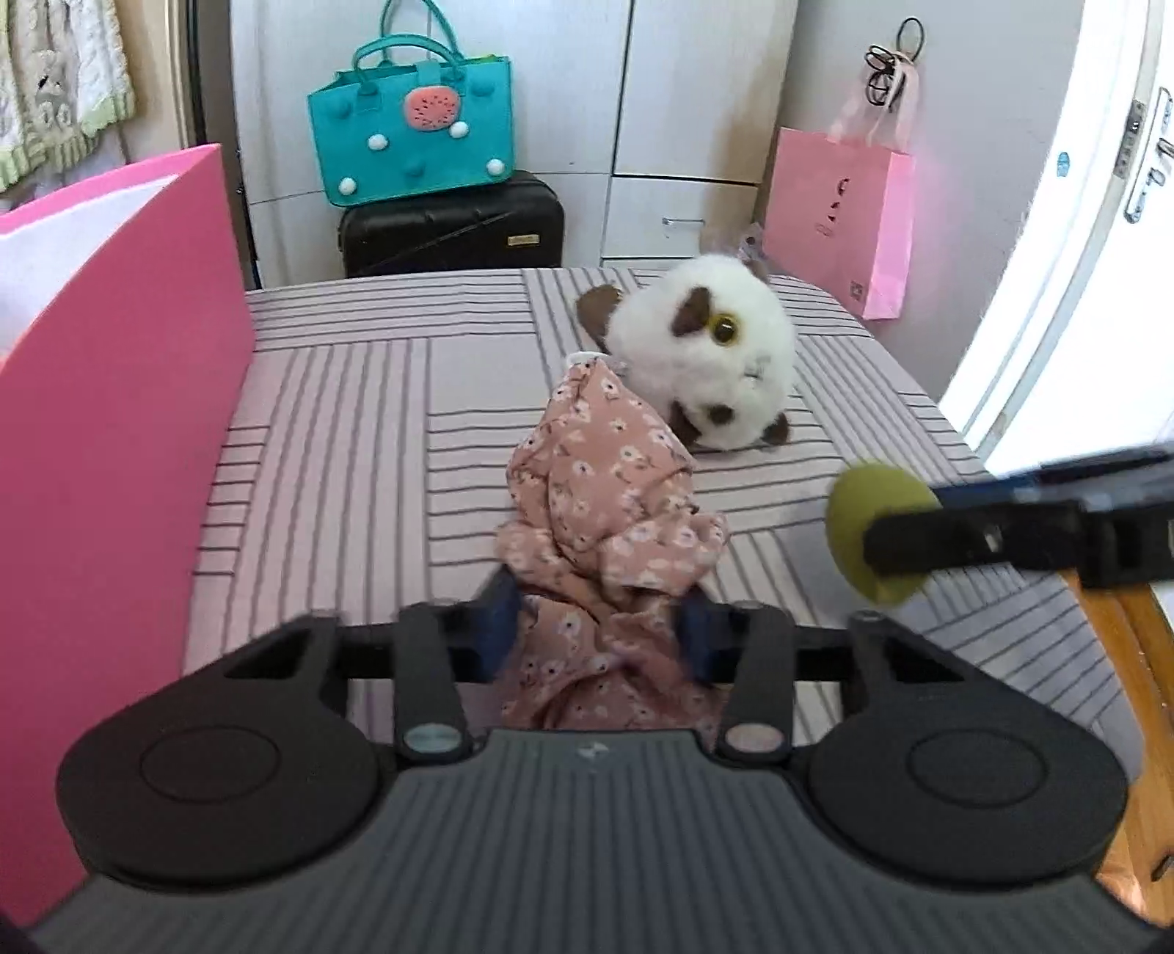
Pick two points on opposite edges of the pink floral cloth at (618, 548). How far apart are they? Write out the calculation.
Real size: about 6.0 cm
Endpoints: (496, 544), (720, 552)
Size in the image = sqrt((720 - 496)^2 + (552 - 544)^2) = 224 px
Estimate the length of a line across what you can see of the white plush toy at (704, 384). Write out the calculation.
Real size: about 6.9 cm
Endpoints: (670, 270), (724, 449)
Size in the image = sqrt((724 - 670)^2 + (449 - 270)^2) = 187 px
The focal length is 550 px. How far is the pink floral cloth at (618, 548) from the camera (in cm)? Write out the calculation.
Depth = focal length * real size / size in the image = 550 * 6.0 / 224 = 14.7 cm
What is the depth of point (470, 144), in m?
0.709
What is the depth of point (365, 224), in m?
0.711
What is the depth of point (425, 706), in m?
0.068
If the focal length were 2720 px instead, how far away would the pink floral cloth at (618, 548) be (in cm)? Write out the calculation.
Depth = focal length * real size / size in the image = 2720 * 6.0 / 224 = 72.9 cm
